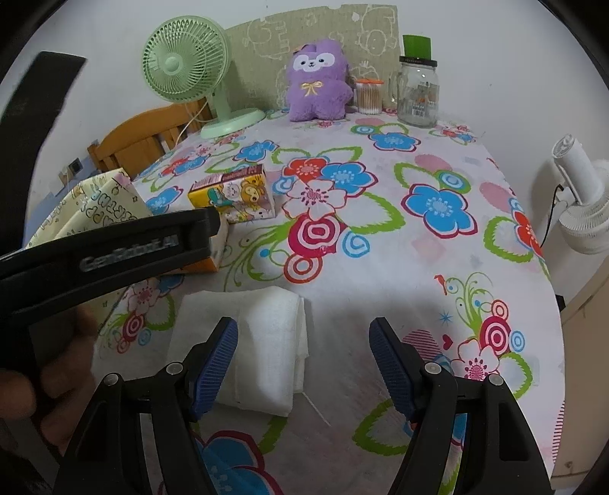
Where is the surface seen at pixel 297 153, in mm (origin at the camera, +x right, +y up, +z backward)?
(-7, 155, -314)

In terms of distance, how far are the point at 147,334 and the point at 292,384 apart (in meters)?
0.134

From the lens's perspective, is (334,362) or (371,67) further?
(371,67)

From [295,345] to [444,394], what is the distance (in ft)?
0.276

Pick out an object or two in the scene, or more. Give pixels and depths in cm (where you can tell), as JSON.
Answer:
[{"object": "folded white towel", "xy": [262, 343], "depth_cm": 12.1}, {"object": "white fan", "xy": [578, 206]}, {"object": "purple plush toy", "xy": [318, 82], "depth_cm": 36.3}, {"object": "cotton swab tub", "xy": [368, 95], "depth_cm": 38.5}, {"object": "glass jar", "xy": [417, 95]}, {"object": "wooden chair", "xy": [144, 141], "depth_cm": 70.4}]

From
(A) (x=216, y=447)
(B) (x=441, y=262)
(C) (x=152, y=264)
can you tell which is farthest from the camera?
(B) (x=441, y=262)

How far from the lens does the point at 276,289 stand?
0.467 ft

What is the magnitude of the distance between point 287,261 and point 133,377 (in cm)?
16.1

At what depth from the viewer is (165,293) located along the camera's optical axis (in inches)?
7.21

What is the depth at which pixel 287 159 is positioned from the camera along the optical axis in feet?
1.001

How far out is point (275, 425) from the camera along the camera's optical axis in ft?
0.354

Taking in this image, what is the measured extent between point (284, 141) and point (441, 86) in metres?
0.410

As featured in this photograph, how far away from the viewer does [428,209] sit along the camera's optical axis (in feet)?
0.658

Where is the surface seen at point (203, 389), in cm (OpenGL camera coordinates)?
(-3.5, -4.5, -6.9)

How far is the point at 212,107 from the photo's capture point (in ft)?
1.913

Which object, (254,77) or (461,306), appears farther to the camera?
(254,77)

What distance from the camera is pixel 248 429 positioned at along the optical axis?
0.107 meters

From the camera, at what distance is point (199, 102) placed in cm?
53.9
